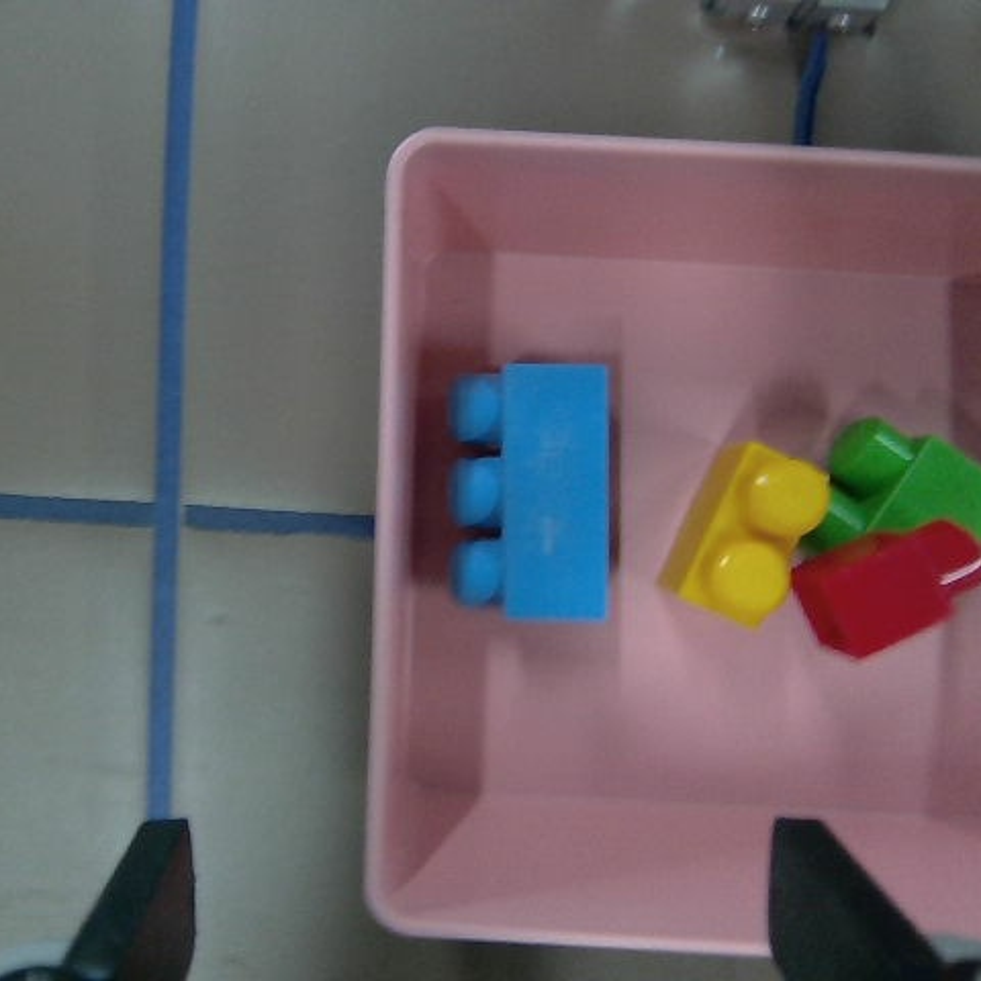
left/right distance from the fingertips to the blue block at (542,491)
About 1.3 in right, I think.

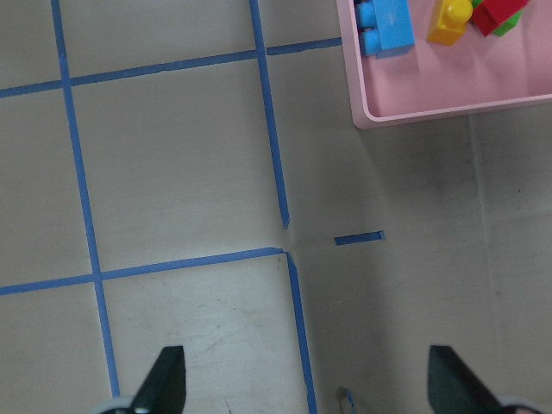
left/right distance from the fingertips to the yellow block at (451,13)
About 6.6 in right, I think.

